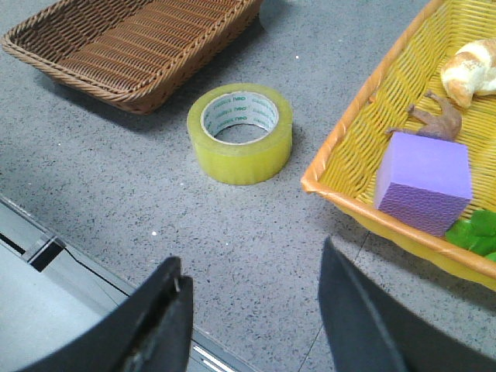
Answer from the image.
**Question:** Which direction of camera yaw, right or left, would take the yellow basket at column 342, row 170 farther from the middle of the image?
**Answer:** left

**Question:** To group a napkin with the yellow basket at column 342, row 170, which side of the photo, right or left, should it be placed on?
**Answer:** right

